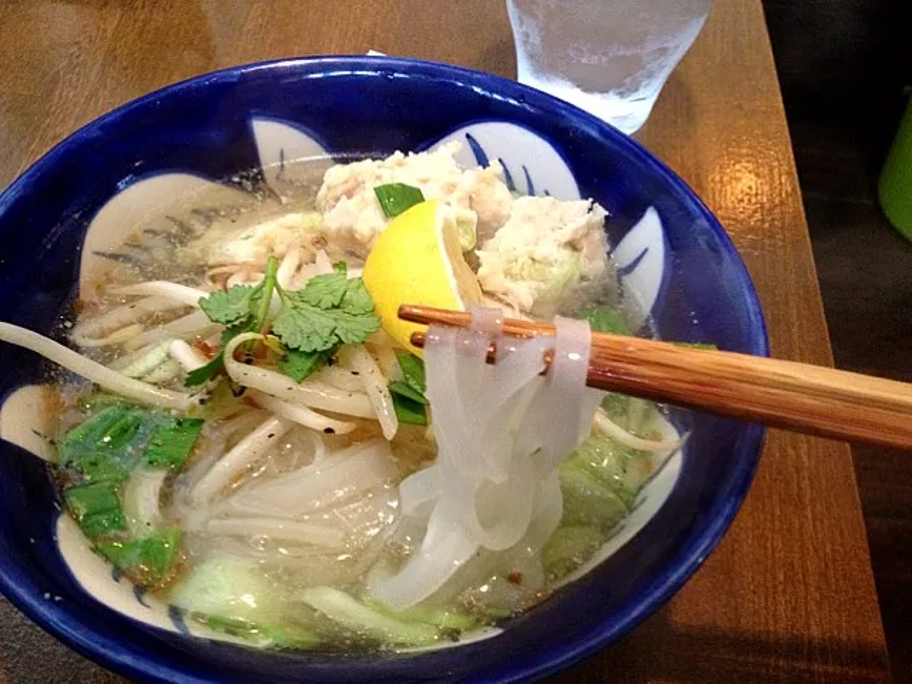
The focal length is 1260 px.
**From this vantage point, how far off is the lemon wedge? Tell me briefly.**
Maybe 0.325 metres.

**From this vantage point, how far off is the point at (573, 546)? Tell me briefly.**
Maybe 0.312 metres.

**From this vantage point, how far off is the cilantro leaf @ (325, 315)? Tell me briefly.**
Maybe 0.327 metres.

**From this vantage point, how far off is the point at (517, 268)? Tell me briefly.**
Maybe 0.373 metres.

